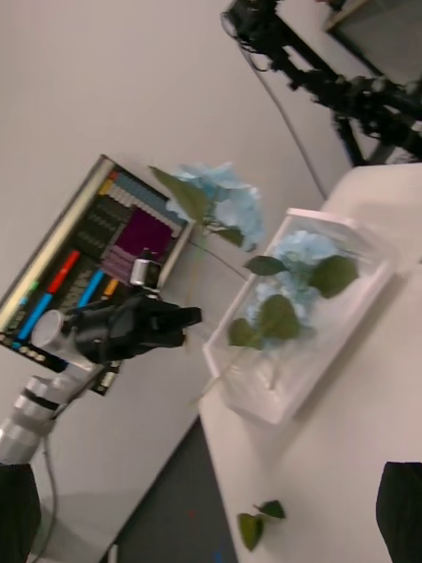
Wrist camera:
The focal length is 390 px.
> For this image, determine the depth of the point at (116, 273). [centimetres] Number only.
201.2
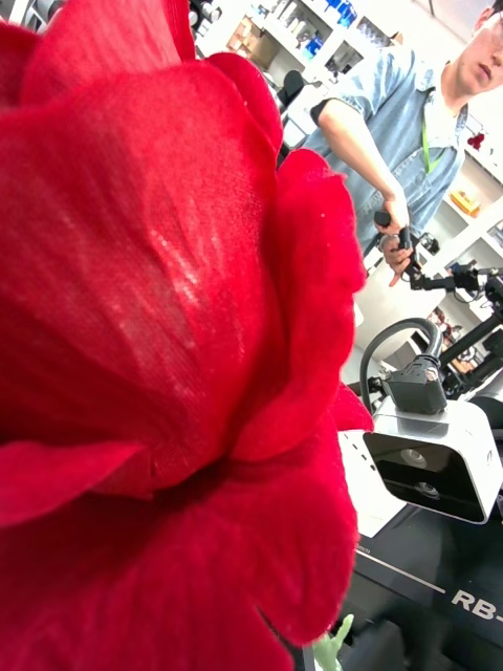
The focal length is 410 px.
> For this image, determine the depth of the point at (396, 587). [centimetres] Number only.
16.0
